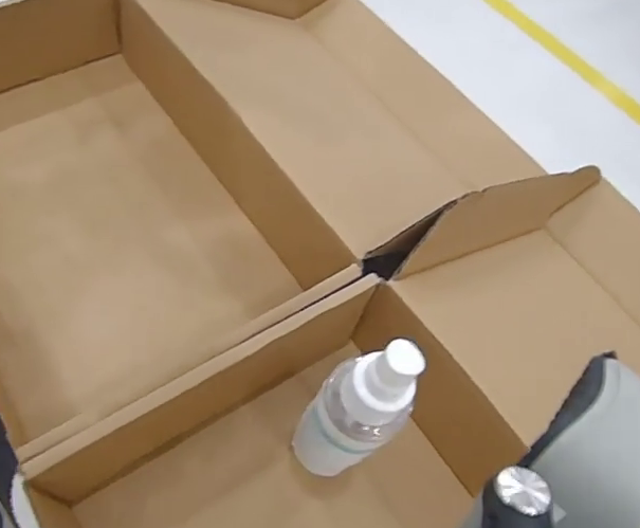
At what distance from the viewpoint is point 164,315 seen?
327 mm

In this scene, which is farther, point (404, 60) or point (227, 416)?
point (404, 60)

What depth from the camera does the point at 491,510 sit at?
0.265ft

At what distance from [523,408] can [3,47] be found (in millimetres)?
444

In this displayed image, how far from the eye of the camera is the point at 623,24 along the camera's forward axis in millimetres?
2062

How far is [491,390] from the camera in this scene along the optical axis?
26.9cm

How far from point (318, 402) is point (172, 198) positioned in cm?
21.7

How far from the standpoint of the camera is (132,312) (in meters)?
0.324

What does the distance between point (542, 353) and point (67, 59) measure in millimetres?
429

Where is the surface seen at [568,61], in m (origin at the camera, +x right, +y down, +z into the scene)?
(0.797, -0.653, 1.806)

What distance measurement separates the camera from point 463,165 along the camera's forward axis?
1.579 feet

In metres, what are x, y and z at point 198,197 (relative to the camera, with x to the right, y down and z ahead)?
(-0.095, -0.050, 0.384)

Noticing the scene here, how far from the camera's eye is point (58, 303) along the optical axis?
0.317m

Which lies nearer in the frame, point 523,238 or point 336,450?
point 336,450

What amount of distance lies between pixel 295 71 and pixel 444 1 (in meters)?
1.629

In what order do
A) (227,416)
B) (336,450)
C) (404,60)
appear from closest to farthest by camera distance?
(336,450) < (227,416) < (404,60)

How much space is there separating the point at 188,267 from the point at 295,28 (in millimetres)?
308

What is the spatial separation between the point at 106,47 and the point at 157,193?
15.9 cm

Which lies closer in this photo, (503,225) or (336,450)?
(336,450)

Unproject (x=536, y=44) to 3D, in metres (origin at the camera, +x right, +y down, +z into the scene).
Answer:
(0.697, -0.711, 1.818)

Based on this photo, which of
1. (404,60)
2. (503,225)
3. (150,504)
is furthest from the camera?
(404,60)

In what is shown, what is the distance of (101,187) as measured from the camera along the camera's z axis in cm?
37.4

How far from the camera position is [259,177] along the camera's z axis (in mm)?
350
